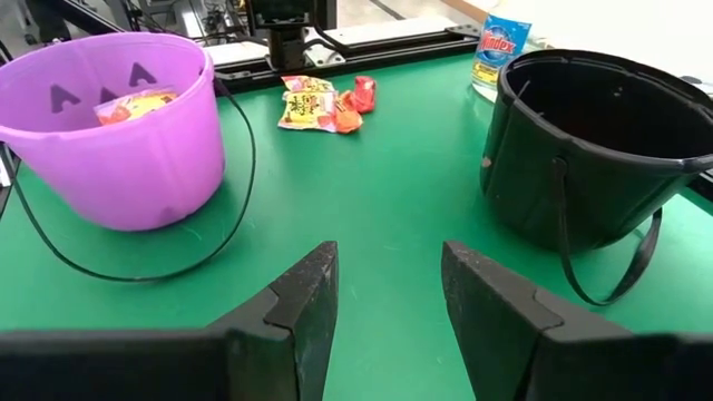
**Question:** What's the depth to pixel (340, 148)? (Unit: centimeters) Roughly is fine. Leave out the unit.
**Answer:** 46

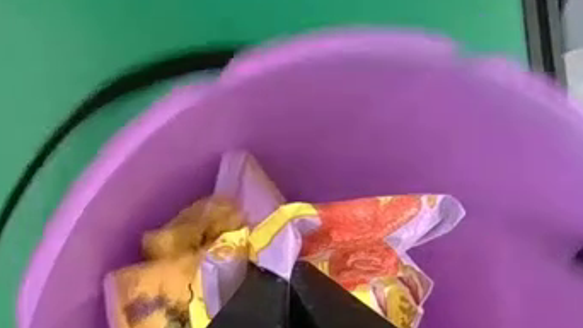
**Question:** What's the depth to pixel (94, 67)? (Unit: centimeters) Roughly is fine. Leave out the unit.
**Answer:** 24

